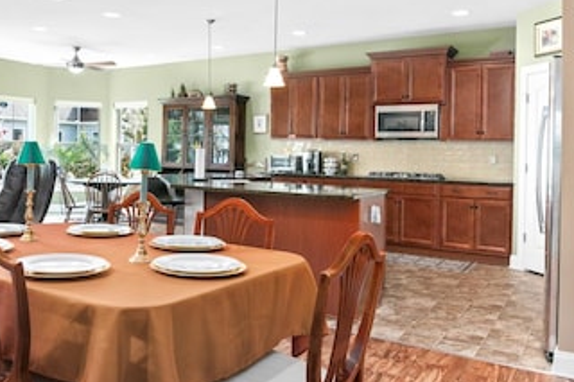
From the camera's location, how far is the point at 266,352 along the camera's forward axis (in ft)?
6.70

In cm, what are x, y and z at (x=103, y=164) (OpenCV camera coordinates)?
(-330, -48, 983)

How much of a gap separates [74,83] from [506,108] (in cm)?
673

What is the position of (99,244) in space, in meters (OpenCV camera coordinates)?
(-0.83, 0.24, 2.44)

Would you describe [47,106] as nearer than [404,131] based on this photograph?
No

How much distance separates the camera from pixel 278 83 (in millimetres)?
4748

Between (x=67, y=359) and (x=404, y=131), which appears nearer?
(x=67, y=359)

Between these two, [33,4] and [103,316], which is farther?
[33,4]

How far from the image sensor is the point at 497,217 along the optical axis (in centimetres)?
654

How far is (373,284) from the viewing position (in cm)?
177

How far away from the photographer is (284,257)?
2.33 m

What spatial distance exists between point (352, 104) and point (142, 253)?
5.64 meters

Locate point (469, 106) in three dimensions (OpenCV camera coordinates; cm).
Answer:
(200, -96, 678)

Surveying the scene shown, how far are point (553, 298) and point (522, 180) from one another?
2.99 metres

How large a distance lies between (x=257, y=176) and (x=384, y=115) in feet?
6.07

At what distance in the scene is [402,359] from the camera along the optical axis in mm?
3476

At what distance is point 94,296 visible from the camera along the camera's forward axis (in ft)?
5.23

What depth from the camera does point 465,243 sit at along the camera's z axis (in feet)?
21.9

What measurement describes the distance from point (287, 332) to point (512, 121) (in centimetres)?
517

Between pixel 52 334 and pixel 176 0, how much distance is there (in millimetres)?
4581

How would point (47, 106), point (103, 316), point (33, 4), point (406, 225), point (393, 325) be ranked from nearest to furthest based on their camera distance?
point (103, 316)
point (393, 325)
point (33, 4)
point (406, 225)
point (47, 106)

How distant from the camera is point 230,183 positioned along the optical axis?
200 inches

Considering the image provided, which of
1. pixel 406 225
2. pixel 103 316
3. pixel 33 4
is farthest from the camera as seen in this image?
pixel 406 225
